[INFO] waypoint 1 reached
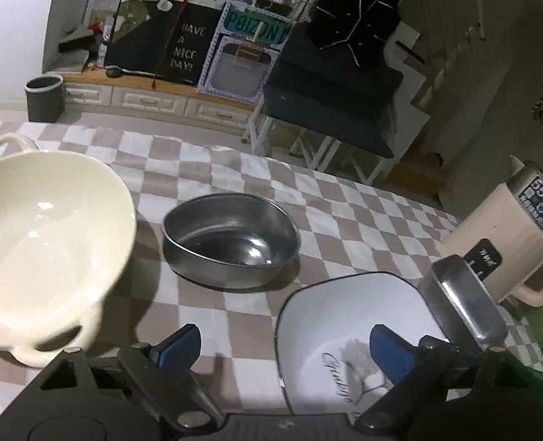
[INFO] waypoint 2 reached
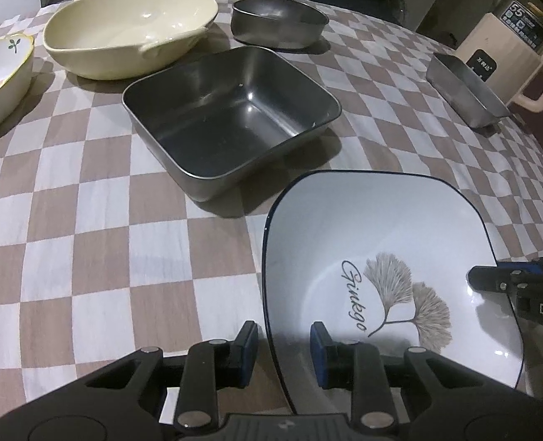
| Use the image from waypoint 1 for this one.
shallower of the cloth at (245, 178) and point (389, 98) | The cloth at (245, 178) |
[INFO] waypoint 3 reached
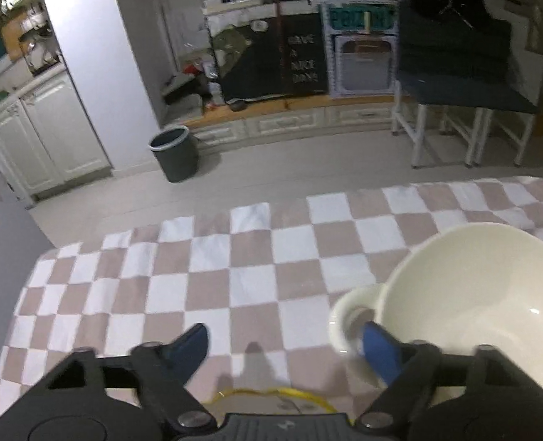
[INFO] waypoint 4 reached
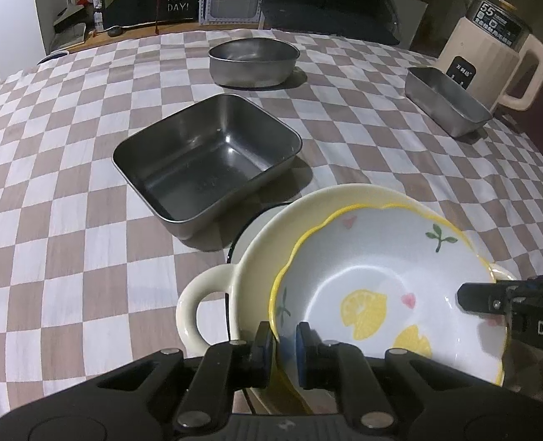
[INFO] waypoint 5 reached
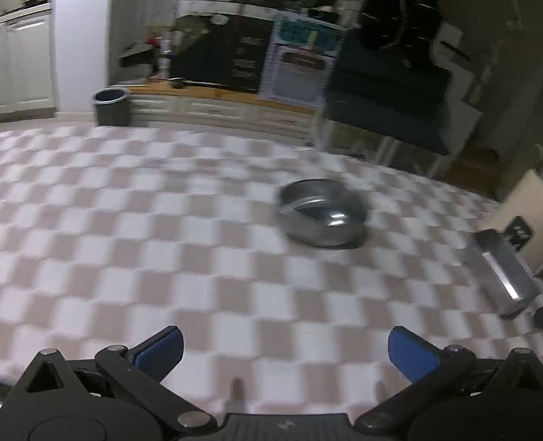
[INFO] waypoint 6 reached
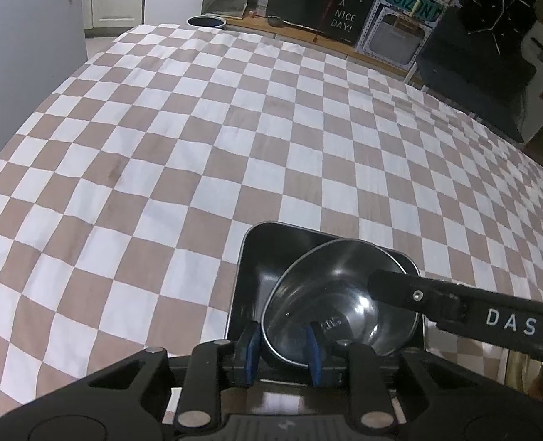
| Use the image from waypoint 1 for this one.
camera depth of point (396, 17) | 1430 mm |
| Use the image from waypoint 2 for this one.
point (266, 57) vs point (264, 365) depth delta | 81 mm |
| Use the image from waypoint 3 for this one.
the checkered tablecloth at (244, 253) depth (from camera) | 277 mm |
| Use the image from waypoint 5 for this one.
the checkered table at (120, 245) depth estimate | 298 mm |
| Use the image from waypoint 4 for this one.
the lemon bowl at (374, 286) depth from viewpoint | 187 mm |
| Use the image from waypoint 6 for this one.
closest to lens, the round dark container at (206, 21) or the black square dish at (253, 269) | The black square dish |
